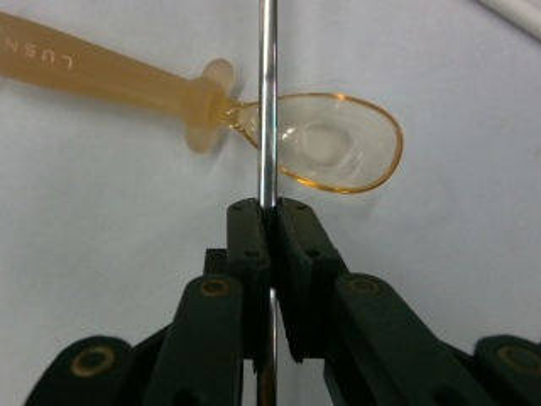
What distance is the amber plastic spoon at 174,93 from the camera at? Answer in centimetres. 10.7 centimetres.
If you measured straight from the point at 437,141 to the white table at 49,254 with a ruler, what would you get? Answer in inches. 5.1 inches.
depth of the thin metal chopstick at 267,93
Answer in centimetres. 11.2 centimetres.
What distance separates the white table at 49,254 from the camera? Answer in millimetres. 115 millimetres.
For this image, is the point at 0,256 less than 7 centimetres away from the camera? No.
